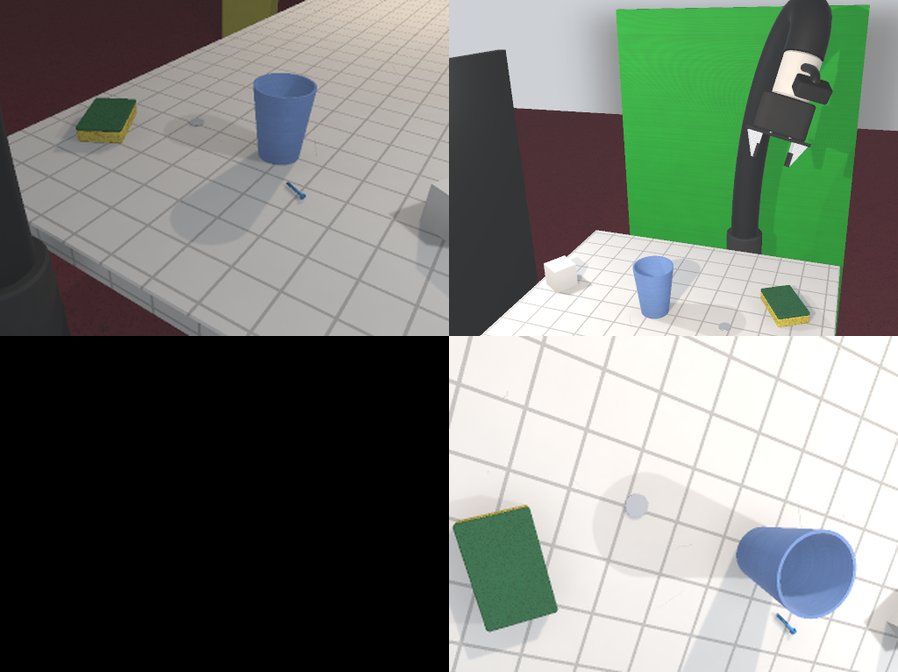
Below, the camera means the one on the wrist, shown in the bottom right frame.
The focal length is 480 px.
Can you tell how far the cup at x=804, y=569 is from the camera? approx. 48.2 centimeters
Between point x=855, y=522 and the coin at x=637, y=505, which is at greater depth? point x=855, y=522
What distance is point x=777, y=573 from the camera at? approx. 40.3 centimeters
